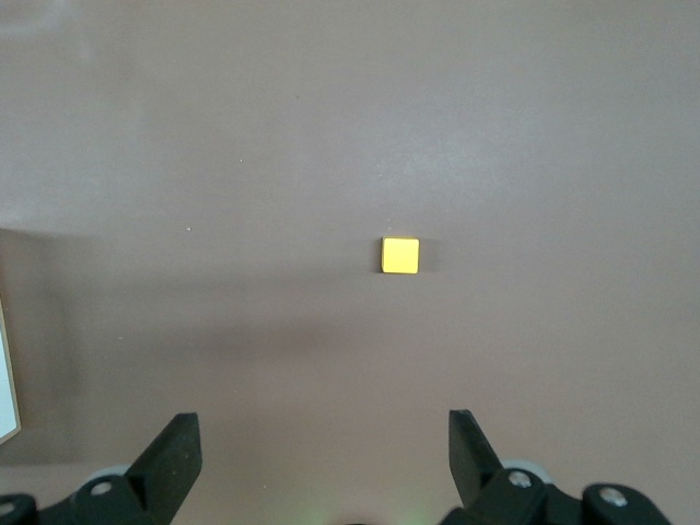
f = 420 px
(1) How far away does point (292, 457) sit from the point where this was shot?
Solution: 0.721 meters
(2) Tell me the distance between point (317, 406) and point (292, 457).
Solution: 0.104 meters
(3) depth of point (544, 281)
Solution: 0.666 meters
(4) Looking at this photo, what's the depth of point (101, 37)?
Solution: 0.640 meters
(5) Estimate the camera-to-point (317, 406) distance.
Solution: 0.707 meters
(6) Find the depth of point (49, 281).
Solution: 0.693 meters
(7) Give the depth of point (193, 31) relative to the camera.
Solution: 0.634 meters
